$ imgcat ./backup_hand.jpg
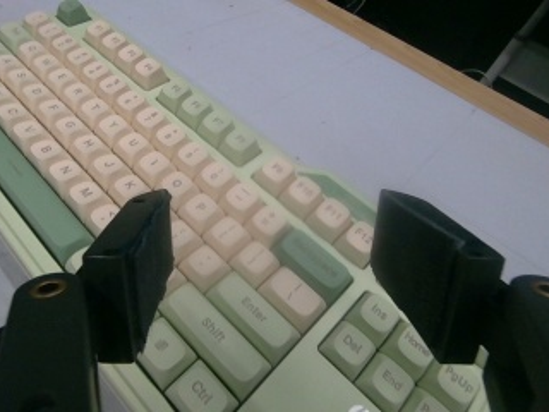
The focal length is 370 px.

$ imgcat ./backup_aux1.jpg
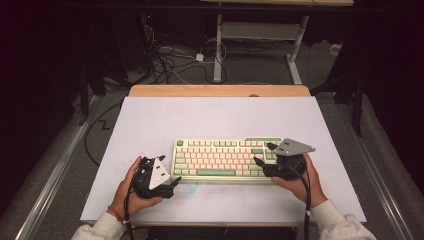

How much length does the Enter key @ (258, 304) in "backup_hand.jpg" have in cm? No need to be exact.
Roughly 4 cm

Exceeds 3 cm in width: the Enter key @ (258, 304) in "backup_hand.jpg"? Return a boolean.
False

